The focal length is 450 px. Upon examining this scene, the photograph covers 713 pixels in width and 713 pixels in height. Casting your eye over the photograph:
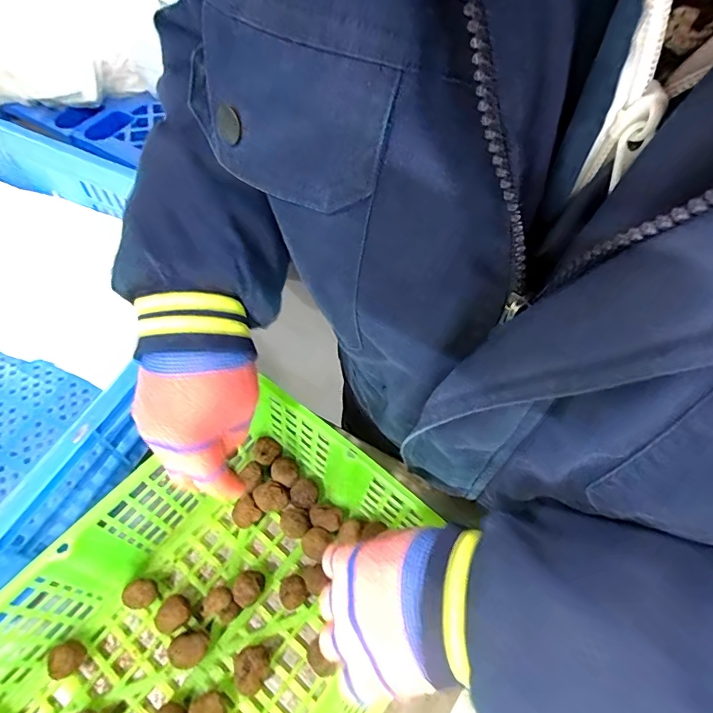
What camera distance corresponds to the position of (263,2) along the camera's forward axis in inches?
5.57

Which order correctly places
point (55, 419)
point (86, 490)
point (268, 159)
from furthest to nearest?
point (55, 419), point (86, 490), point (268, 159)

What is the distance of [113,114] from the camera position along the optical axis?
154.1 centimetres

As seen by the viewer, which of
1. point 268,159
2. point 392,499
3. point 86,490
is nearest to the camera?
point 268,159

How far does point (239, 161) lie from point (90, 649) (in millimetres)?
371

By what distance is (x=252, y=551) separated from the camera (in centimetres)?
38.4

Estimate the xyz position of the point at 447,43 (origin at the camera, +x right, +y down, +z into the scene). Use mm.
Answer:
(28, -95, 137)

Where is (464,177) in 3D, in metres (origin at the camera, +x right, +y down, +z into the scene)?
(0.038, -0.063, 0.159)

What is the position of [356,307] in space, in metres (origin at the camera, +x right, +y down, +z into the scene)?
(0.000, -0.022, 0.204)

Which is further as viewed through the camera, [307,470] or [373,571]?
[307,470]

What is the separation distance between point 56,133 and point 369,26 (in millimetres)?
1841

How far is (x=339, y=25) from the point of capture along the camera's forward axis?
0.450ft

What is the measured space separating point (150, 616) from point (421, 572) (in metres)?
0.25

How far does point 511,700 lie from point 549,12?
22.5cm

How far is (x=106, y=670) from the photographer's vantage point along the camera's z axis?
33.7cm

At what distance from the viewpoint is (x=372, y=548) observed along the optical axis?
252mm

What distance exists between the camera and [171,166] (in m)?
0.26

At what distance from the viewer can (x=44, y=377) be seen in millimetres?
444

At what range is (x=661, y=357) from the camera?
0.366 ft

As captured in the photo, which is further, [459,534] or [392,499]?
[392,499]

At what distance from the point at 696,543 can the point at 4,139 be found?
27.68 inches

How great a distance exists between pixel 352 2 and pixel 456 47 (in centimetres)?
3.4

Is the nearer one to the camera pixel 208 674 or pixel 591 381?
pixel 591 381
